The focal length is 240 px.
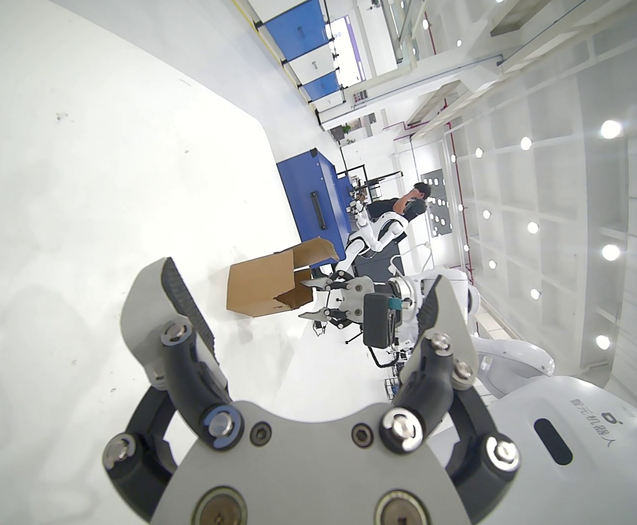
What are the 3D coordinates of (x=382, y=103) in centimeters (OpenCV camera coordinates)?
(148.9, -368.3, 554.1)

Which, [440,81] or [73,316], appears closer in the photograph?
[73,316]

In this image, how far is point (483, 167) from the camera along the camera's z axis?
614.4 centimetres

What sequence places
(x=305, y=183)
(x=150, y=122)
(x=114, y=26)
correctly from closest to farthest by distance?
(x=150, y=122)
(x=305, y=183)
(x=114, y=26)

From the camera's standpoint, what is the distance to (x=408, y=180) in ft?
23.35

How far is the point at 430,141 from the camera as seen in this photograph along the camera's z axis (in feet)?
22.63

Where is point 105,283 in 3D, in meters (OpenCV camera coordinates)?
(-0.196, 0.019, 0.205)

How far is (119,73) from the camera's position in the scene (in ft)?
0.88

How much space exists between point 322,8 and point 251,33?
1.24 meters

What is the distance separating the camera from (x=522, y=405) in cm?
35.6

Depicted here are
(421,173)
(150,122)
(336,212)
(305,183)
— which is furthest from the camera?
(421,173)

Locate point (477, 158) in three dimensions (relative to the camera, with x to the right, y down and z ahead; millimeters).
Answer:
(4151, -2717, 6277)

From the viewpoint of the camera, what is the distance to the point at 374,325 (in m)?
0.30

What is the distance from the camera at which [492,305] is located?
6.77 meters

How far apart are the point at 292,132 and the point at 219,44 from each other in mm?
1850

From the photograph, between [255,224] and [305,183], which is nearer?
[255,224]

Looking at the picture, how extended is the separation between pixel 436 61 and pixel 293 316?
6.49 meters

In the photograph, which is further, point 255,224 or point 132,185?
point 255,224

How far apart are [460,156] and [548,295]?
4.20 m

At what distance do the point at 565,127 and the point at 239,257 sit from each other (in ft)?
20.83

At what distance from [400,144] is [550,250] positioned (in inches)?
179.20

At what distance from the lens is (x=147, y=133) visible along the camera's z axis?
0.30m

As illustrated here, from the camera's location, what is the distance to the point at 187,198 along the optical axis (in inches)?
13.43
